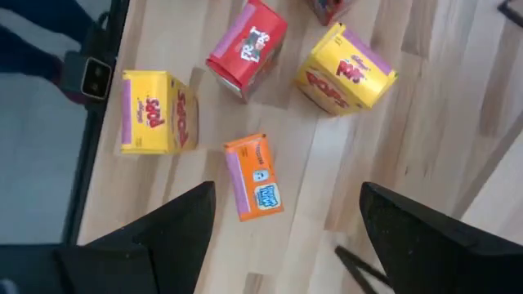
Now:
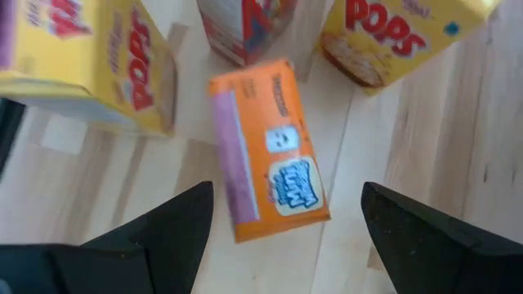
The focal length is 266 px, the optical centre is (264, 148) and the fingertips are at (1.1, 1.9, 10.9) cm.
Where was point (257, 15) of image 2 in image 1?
[250, 85]
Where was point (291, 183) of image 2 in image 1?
[265, 195]
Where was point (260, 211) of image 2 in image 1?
[250, 208]
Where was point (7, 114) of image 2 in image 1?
[91, 132]
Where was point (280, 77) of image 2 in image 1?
[259, 146]
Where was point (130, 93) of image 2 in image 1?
[179, 139]
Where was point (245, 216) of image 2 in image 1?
[243, 210]
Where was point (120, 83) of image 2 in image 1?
[175, 137]
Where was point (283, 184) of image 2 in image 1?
[261, 196]
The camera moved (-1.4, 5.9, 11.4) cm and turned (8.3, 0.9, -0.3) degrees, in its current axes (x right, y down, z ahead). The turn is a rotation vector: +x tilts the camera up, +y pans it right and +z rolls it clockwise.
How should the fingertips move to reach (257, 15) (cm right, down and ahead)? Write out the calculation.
Match in image 1: (250, 85)
Lens distortion: small
Without the rotation = (250, 85) rotated by (-8.3, -0.9, 0.3) degrees = (246, 124)
Disparity in y = 124 - 15 = 109 px
Pixels from centre = 124 - 148 = -24 px
Depth = (focal length × move down - pixels from centre × move ahead) / disparity = (266 × 5.9 - (-24) × 11.4) / 109 = (1569.4 - (-273.6)) / 109 = 1843 / 109 = 16.9 cm
Right of the camera = (x - centre x) × depth / focal length = (257 - 264) × 16.9 / 266 = -0.4 cm
Down from the camera = (y - centre y) × depth / focal length = (15 - 148) × 16.9 / 266 = -8.4 cm
From the fingertips = (right, down, depth) - fingertips = (-0.4, -8.4, 16.9) - (1.1, 1.9, 10.9) = (-1.5, -10.3, 6.0) cm
Would closing now pinch that exact spot? no
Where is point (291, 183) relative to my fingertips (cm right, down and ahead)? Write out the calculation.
Match in image 1: (265, 195)
Lens distortion: small
Without the rotation = (265, 195) rotated by (-8.3, -0.9, 0.3) degrees = (260, 236)
Disparity in y = 236 - 183 = 53 px
Pixels from centre = 236 - 148 = 88 px
Depth = (focal length × move down - pixels from centre × move ahead) / disparity = (266 × 5.9 - 88 × 11.4) / 53 = (1569.4 - 1003.2) / 53 = 566.2 / 53 = 10.7 cm
Right of the camera = (x - centre x) × depth / focal length = (291 - 264) × 10.7 / 266 = 1.1 cm
Down from the camera = (y - centre y) × depth / focal length = (183 - 148) × 10.7 / 266 = 1.4 cm
From the fingertips = (right, down, depth) - fingertips = (1.1, 1.4, 10.7) - (1.1, 1.9, 10.9) = (0.0, -0.5, -0.2) cm
Would closing now pinch that exact spot? yes
